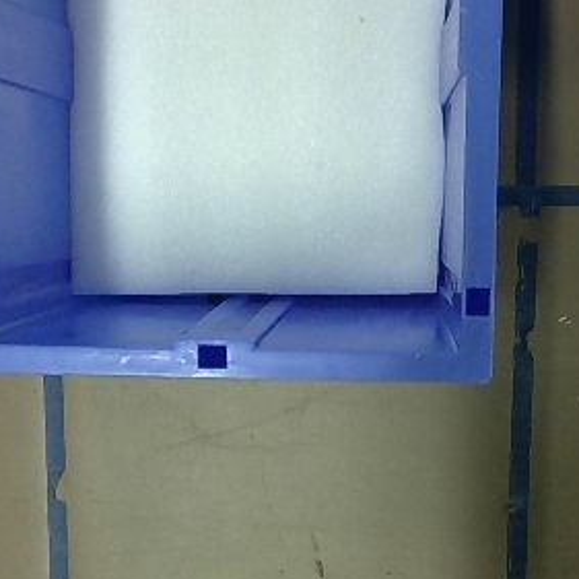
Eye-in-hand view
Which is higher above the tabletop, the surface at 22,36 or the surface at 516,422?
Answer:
The surface at 22,36
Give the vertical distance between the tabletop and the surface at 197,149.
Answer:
Approx. 33 millimetres
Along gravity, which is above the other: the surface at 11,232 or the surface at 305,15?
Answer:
The surface at 11,232
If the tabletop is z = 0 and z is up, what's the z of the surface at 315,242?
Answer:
Approx. 34 millimetres
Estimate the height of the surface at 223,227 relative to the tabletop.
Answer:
Approx. 34 millimetres
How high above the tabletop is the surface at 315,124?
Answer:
Approx. 32 millimetres
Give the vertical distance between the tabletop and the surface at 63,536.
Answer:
Approx. 0 millimetres
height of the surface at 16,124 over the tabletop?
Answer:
Approx. 89 millimetres
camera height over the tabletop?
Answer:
Approx. 470 millimetres
